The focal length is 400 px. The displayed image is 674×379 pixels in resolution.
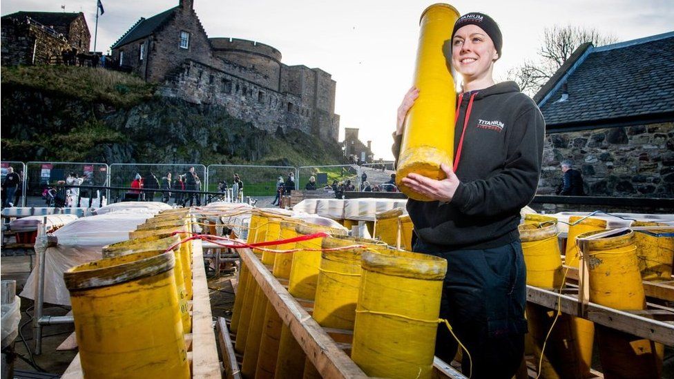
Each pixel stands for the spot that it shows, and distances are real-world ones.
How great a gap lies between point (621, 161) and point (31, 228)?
54.2ft

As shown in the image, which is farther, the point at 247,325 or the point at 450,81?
the point at 247,325

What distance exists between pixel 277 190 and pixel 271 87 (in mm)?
35371

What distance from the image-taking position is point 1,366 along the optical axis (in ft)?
7.56

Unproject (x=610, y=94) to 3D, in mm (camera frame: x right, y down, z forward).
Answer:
(8749, -3023, 12797)

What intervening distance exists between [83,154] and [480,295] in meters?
33.5

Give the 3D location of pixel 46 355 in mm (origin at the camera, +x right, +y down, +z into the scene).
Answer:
(-3158, 1802, 4355)

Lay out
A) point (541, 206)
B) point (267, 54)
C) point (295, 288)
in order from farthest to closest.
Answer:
point (267, 54)
point (541, 206)
point (295, 288)

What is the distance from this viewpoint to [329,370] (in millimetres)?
1610

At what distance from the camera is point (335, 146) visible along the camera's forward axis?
6153 cm

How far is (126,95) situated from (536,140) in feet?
131

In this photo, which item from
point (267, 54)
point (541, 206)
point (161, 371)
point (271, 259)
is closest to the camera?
point (161, 371)

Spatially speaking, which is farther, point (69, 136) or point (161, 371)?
point (69, 136)

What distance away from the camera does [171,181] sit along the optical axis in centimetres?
2164

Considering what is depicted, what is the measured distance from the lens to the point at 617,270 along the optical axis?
266cm

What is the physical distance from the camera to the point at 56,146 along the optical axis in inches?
1155

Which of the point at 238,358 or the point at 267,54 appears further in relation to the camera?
the point at 267,54

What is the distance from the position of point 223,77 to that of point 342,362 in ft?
150

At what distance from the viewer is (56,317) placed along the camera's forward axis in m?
4.34

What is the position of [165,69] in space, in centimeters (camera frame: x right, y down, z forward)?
(-1670, -1169, 3897)

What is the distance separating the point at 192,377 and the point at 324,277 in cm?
77

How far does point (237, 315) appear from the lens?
14.5 ft

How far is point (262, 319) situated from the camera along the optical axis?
3.28 metres
